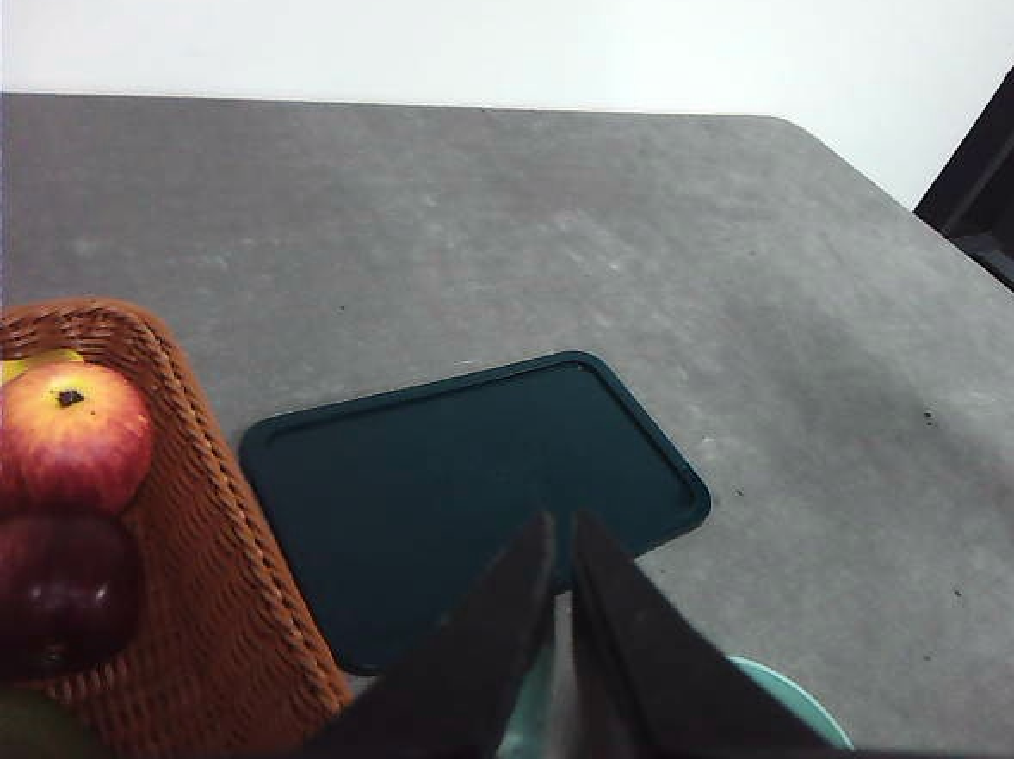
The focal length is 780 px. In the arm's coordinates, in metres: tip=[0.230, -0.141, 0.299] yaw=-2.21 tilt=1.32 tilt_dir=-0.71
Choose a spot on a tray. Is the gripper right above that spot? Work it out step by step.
Tray: at (457, 493)
Going straight down, the gripper lands: below the picture
Offset right in the picture ≈ 0.006 m
Offset up in the picture ≈ 0.247 m
Picture right, in the arm's axes = (cos(yaw), sin(yaw)) = (cos(-2.21), sin(-2.21)) = (-0.597, -0.803)
Picture up, in the arm's axes = (-sin(yaw), cos(yaw)) = (0.803, -0.597)
Move = offset right × picture right + offset up × picture up = 0.006 × (-0.597, -0.803) + 0.247 × (0.803, -0.597) = (0.195, -0.152) m
Target = tip + move = (0.230, -0.141) + (0.195, -0.152) = (0.425, -0.293) m
Length of the move = √(0.195² + (-0.152)²) = 0.247 m
Lined up (within 0.02 m)? 0.247 ≥ 0.02, so no
